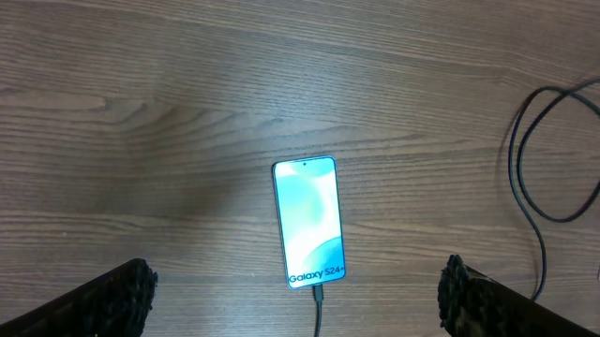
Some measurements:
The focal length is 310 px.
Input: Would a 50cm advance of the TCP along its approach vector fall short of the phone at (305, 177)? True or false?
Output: false
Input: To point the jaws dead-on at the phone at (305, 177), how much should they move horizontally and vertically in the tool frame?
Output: right by 0.6cm; down by 9.5cm
